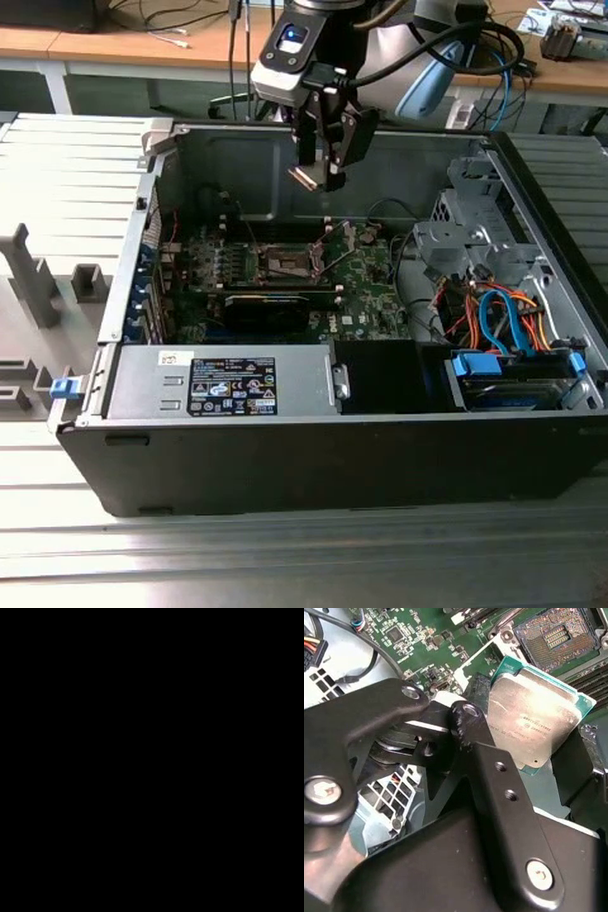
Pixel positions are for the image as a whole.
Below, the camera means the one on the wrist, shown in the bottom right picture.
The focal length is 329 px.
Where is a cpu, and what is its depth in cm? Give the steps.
Location: (532, 720)
Opposite edges: (489, 696), (566, 738)
Apparent size = √((566 - 489)² + (738 - 696)²) = 88 px
True size ≈ 4.0 cm
Depth = focal length × true size / apparent size = 329 × 4.0 / 88 = 15.0 cm
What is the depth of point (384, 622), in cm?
28.2
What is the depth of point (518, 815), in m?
0.075
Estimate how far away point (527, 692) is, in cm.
13.9
